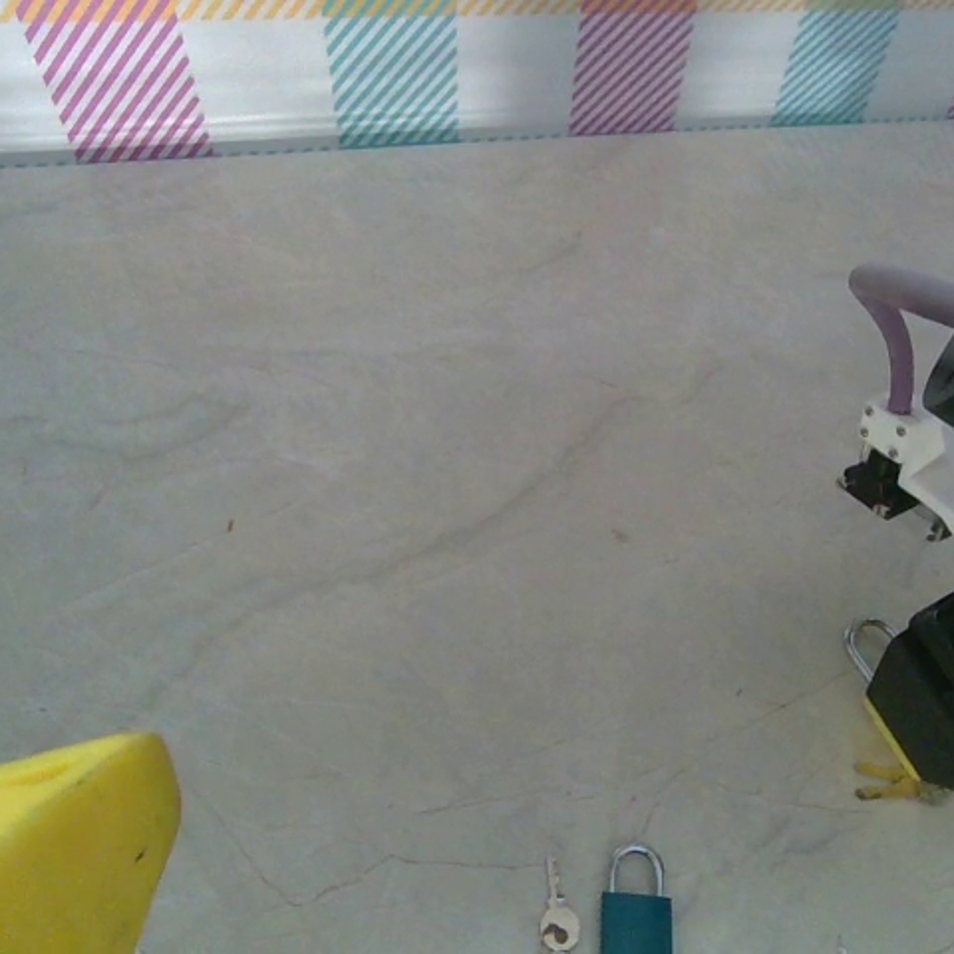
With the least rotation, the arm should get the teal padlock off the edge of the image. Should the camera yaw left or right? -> left
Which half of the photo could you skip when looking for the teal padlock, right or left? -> left
